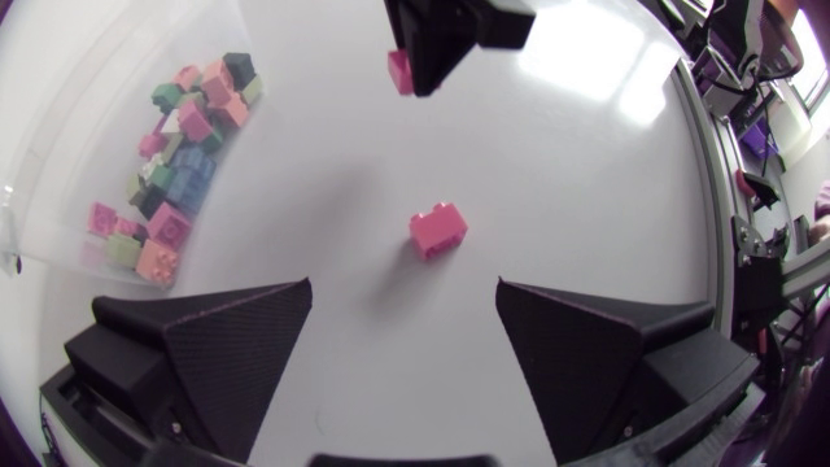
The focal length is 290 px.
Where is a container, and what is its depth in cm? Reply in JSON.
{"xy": [179, 36], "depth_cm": 13.2}
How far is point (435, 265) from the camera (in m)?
0.197
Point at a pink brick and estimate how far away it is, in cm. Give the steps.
Position in the image: (438, 227)
Opposite edges: (412, 241), (462, 218)
Size in pixels = sqrt((462 - 412)^2 + (241 - 218)^2) = 55 px
Real size ≈ 3.3 cm
Depth = focal length * real size / size in pixels = 290 * 3.3 / 55 = 17.4 cm
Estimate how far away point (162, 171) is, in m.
0.167
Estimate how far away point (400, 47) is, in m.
0.196
